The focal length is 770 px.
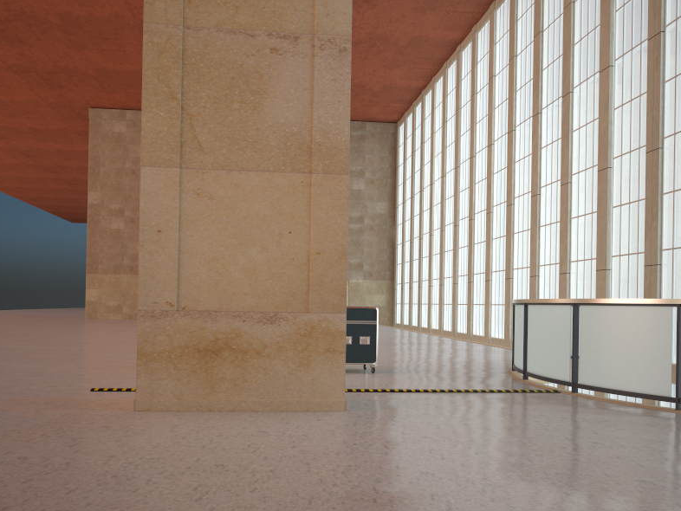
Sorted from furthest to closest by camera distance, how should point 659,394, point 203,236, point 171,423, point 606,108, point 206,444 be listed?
point 606,108 → point 659,394 → point 203,236 → point 171,423 → point 206,444

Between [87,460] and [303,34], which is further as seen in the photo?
[303,34]

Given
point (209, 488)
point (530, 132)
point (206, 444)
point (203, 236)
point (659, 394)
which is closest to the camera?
point (209, 488)

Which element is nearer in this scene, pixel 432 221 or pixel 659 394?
pixel 659 394

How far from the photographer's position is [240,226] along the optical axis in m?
11.3

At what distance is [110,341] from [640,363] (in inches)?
855

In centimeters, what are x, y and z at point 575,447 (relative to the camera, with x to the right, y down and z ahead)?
(269, 219, 861)

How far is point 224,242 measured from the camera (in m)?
11.3

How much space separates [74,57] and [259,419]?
152 feet

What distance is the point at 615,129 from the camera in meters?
26.2

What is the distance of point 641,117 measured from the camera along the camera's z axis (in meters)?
24.5

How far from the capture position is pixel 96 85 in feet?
188

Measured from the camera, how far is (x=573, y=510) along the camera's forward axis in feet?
19.3

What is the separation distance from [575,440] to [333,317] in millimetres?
3945

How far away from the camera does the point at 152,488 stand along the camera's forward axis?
21.0ft

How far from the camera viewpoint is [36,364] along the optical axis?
1861 centimetres

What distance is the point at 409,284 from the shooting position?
5953 centimetres

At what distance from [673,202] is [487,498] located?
18.5 m

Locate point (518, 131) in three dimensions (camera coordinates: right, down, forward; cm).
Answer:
(832, -579, 3604)

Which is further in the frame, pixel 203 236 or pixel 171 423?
pixel 203 236

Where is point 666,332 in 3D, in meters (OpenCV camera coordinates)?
(5.21, 1.22, 12.10)

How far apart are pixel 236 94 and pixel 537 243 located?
2360cm

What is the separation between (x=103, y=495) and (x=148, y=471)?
0.92 metres
